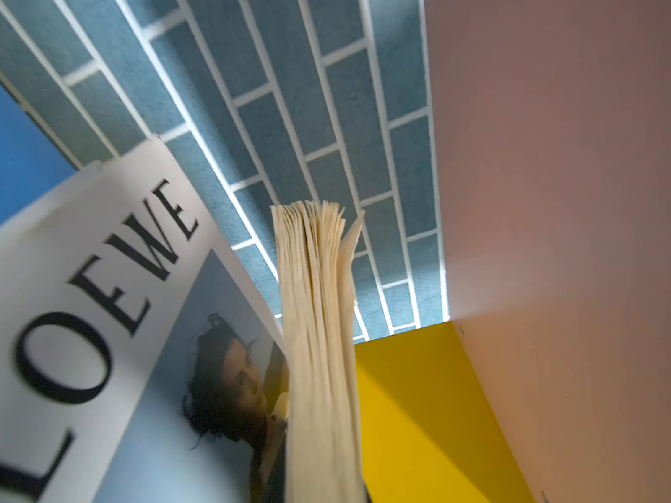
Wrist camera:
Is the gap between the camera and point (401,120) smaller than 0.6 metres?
Yes
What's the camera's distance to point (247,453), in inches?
6.6 inches
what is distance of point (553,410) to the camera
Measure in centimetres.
14.1 centimetres
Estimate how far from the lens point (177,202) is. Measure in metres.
0.165 metres
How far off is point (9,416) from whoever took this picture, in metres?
0.068 metres
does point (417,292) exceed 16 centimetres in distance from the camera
Yes
